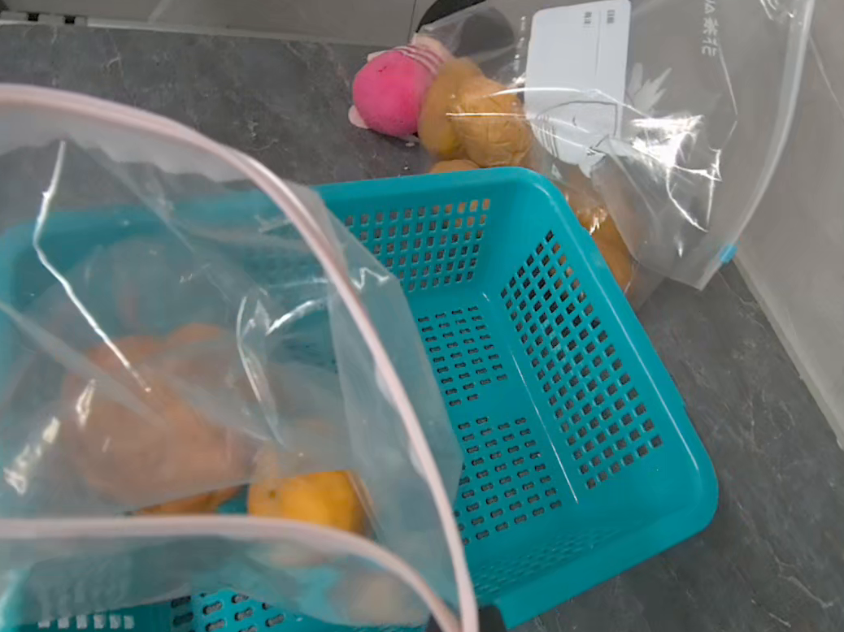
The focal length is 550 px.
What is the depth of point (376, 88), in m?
0.50
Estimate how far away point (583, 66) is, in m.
0.40
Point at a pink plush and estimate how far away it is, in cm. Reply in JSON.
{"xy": [393, 84], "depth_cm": 49.7}
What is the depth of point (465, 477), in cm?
38.8
